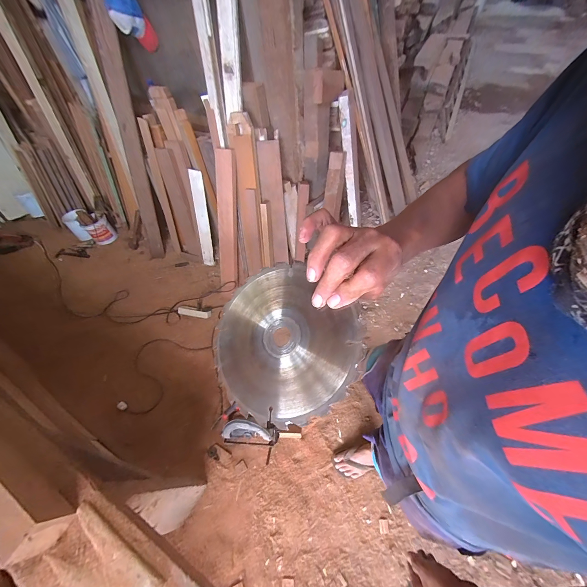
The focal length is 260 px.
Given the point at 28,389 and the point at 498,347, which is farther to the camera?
the point at 28,389

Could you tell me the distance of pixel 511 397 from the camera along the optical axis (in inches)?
7.55

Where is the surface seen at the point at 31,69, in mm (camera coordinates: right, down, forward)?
(-1592, -1360, 1564)

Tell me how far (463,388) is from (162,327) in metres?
1.65

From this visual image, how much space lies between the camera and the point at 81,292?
1.64m

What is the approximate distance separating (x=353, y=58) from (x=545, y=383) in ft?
5.53

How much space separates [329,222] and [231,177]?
1310 mm

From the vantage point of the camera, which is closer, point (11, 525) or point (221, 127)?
point (11, 525)

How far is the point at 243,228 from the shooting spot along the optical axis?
150.9cm

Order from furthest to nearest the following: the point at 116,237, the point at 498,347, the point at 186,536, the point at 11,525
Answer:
the point at 116,237 → the point at 186,536 → the point at 11,525 → the point at 498,347

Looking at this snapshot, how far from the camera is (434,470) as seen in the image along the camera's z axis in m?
0.34

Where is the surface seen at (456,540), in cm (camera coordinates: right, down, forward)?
(25.0, 37.9, 39.6)

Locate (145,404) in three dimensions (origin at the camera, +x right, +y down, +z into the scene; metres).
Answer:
(-0.776, 0.584, 1.352)

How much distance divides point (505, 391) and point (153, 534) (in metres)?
0.75

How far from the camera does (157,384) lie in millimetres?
1412

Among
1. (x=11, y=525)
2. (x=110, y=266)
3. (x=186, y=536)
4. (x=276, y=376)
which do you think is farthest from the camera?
(x=110, y=266)

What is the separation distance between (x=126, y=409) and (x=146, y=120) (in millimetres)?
1570

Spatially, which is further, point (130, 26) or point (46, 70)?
point (46, 70)

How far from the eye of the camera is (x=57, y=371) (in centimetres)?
131.5

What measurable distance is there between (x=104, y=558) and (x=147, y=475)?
1.017 ft

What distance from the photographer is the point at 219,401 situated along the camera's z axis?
1336 mm

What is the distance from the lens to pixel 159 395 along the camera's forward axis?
1391 millimetres

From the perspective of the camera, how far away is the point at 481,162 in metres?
0.35
